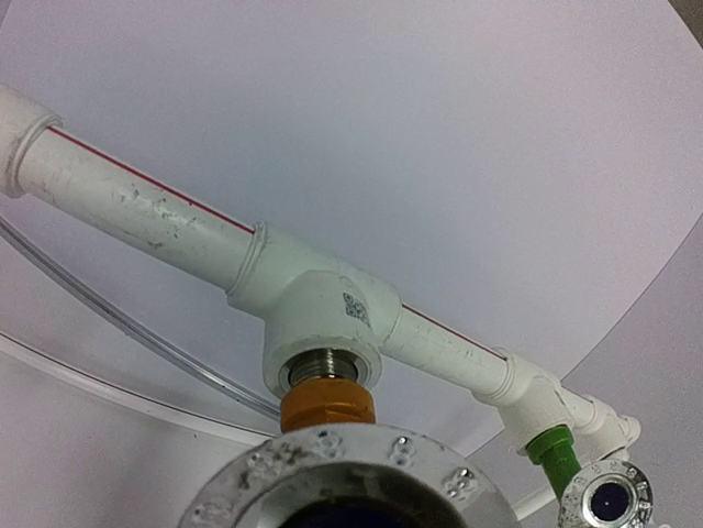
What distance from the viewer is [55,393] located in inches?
14.16

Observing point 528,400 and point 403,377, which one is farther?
point 403,377

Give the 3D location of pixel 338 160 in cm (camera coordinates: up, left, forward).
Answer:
(13.0, 0.6, 45.7)

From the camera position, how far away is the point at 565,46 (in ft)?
1.252

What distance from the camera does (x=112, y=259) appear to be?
0.516m

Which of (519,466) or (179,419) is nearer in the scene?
(179,419)

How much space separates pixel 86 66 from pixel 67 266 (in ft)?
1.069

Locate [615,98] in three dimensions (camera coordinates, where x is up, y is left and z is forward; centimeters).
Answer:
(23.4, -38.2, 40.2)

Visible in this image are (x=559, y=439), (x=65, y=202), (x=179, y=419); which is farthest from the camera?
(x=179, y=419)

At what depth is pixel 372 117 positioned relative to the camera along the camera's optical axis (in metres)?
0.435

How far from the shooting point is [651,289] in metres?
0.508

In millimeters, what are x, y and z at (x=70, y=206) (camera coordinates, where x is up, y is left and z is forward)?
(19, 87, 98)

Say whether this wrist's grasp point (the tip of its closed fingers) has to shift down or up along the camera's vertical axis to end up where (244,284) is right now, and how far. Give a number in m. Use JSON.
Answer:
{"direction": "up", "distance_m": 0.045}

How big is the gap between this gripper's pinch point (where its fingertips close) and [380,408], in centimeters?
56.9

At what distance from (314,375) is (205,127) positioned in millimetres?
430

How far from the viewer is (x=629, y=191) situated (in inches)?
17.85

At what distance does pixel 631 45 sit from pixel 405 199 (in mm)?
416

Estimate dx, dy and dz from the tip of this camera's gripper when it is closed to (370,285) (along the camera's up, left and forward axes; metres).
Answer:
(0.044, -0.008, 0.045)

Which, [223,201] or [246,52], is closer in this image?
[246,52]

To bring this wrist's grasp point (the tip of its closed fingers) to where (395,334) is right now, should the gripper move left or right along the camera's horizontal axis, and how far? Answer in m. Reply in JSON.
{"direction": "right", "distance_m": 0.019}

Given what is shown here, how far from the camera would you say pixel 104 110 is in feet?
1.403

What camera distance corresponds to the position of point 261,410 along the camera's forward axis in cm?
58.1

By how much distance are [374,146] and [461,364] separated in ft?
1.113

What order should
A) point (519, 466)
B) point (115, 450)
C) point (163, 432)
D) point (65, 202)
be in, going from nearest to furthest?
point (65, 202), point (115, 450), point (163, 432), point (519, 466)

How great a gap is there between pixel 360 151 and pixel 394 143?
43mm

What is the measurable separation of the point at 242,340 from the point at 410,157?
1.197 ft

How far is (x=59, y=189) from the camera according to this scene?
94 mm
